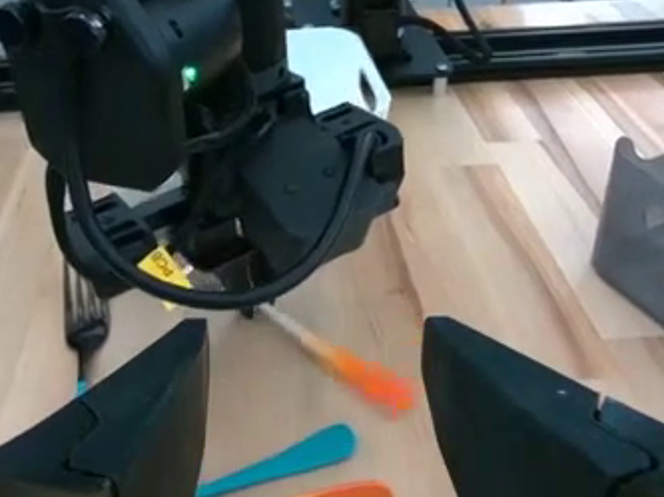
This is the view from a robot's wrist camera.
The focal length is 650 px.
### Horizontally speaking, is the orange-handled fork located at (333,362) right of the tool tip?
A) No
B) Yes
B)

